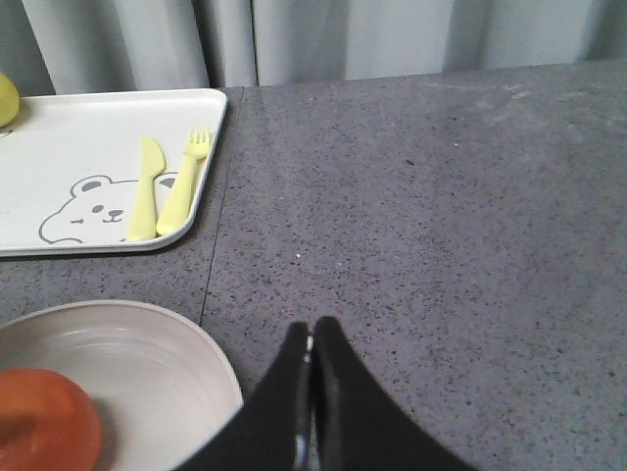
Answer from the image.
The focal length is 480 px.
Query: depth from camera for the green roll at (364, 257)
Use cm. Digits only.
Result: Not visible
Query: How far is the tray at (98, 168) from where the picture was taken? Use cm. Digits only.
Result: 45.6
